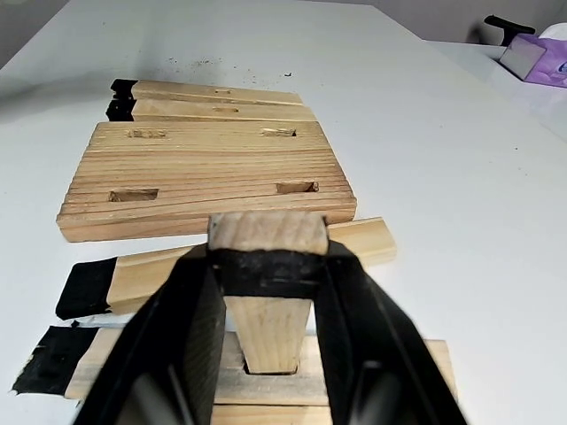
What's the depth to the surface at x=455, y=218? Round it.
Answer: 26 centimeters
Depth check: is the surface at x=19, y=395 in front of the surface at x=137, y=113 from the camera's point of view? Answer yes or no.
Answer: yes
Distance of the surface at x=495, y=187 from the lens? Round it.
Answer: 29 centimeters
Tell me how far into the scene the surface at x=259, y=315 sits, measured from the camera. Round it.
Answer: 9 centimeters
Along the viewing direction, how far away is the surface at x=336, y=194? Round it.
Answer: 23 centimeters
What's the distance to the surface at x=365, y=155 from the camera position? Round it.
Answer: 31 centimeters
